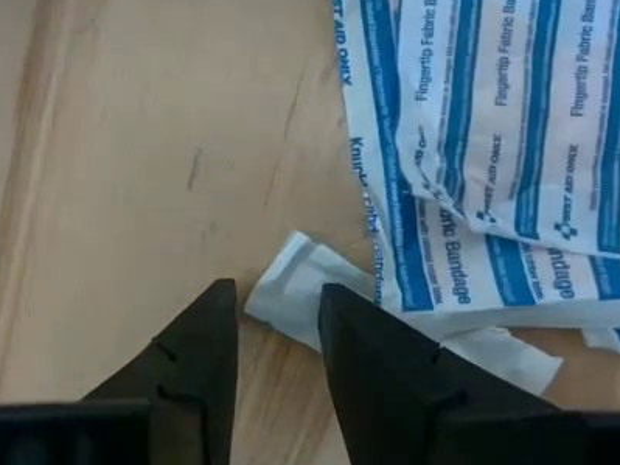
**Question:** Keeping the gripper fixed, which way in the image must the blue-striped packets near (530, 103) be moved to line up with it: left or right?
**Answer:** Left.

**Question:** In image coordinates, must the small white packet near (282, 266) move up or down to reach the blue-striped packets near (530, 103)?
**Answer:** Up.

**Question:** Where the small white packet near (282, 266) is the reference, is the blue-striped packets near (530, 103) right or left of it in the photo?
**Answer:** Right.

